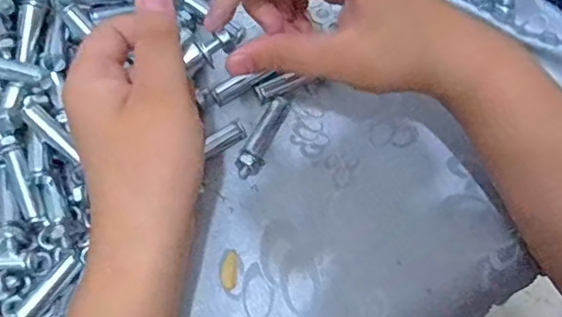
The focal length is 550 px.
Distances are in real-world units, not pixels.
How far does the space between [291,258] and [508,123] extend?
0.13 m

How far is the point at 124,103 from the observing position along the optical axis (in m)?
0.23

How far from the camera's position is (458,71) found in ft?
0.83

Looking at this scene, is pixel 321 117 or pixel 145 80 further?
pixel 321 117

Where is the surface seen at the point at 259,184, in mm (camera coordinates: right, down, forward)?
(-13, 15, 320)

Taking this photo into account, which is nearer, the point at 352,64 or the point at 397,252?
the point at 352,64

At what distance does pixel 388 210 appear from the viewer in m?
0.32

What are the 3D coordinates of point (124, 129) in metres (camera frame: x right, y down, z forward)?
(-0.065, -0.012, 0.227)

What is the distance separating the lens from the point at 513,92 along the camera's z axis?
0.868 feet

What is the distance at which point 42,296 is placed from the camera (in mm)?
285

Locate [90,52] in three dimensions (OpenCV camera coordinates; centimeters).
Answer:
(-8.6, -4.8, 24.6)

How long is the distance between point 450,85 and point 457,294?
121 millimetres

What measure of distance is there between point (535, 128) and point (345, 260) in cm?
12.0

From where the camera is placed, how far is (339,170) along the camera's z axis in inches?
12.88

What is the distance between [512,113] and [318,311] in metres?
0.14

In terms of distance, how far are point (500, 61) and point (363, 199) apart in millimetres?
107

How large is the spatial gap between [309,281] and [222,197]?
69 mm

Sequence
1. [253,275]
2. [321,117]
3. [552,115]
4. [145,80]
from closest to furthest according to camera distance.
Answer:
[145,80]
[552,115]
[253,275]
[321,117]

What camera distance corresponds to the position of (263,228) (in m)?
0.31

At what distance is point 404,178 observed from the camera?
12.83 inches

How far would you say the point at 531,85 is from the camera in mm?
269

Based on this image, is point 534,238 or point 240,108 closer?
point 534,238

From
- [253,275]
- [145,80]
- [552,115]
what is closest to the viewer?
[145,80]
